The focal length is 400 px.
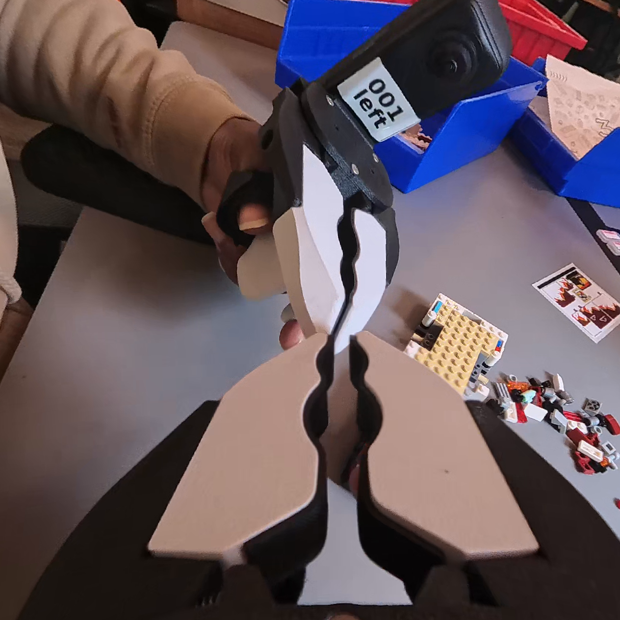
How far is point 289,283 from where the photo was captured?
15.7 centimetres

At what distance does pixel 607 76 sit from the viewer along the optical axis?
9.980 ft

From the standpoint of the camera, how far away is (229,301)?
0.932 feet

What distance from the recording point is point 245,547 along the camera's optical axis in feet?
0.199

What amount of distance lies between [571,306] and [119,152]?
424 millimetres

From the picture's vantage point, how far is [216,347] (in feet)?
0.834

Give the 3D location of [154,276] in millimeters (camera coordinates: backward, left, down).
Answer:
(-284, 104, -19)

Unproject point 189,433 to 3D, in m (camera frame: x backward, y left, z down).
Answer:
(-0.086, 0.026, 0.028)

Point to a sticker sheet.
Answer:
(581, 301)

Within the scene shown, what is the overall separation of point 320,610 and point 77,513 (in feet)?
0.571

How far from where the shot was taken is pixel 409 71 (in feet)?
0.674

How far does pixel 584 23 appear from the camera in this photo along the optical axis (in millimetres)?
2896

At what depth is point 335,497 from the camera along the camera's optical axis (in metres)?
0.203

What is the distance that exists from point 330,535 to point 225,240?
0.554 ft
